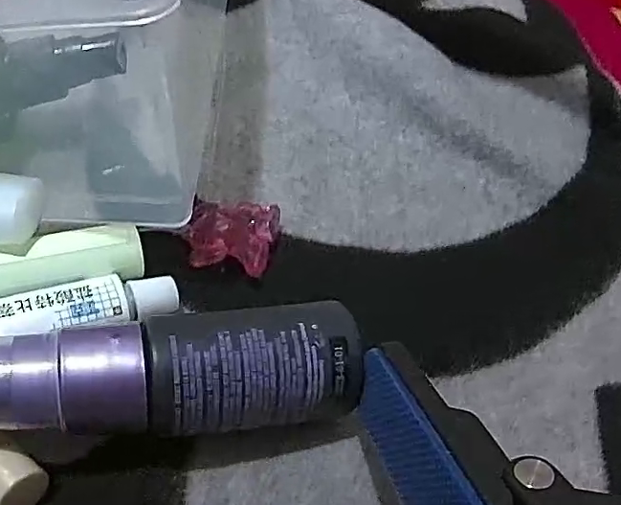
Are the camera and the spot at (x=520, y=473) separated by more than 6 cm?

yes

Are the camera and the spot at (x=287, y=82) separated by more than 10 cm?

yes

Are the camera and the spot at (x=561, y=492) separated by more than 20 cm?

no

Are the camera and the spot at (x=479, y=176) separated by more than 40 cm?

no

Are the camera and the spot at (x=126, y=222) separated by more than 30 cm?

no

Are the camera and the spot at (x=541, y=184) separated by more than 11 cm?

yes

